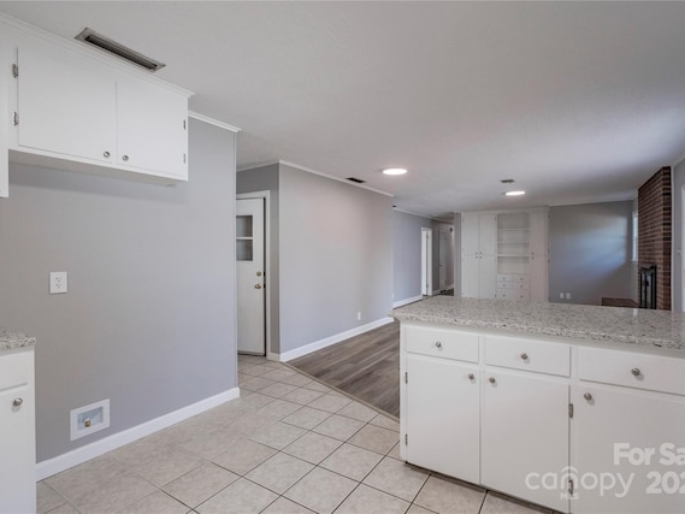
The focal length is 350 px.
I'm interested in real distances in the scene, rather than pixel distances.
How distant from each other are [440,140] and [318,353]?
291 cm

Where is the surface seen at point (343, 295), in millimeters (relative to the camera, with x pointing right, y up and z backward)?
(26, -565, -5072)

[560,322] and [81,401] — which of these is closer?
[560,322]

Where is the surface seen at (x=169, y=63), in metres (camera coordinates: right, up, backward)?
(-0.98, 1.10, -1.99)

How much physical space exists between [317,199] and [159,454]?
3192 mm

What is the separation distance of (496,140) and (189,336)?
10.5 feet

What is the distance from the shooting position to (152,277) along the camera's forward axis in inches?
98.4

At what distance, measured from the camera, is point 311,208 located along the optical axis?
4.48 m

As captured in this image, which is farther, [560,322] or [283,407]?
[283,407]

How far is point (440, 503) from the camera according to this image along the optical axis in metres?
1.73

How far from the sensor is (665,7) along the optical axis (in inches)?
57.0

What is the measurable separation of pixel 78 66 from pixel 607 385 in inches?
120

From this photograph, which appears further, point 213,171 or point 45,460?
point 213,171

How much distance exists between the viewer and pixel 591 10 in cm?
147

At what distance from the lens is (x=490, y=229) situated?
27.7 ft

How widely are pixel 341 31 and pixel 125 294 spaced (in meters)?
2.08

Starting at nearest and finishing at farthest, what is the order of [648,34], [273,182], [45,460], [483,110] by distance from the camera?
[648,34] → [45,460] → [483,110] → [273,182]

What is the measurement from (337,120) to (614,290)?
743cm

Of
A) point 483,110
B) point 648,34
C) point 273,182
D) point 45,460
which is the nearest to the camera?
point 648,34

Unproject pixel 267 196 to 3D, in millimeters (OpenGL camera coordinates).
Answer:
(-885, 721, -4159)

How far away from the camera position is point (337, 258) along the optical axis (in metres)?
4.93

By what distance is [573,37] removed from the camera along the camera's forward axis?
167 centimetres

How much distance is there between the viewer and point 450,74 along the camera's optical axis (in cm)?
204
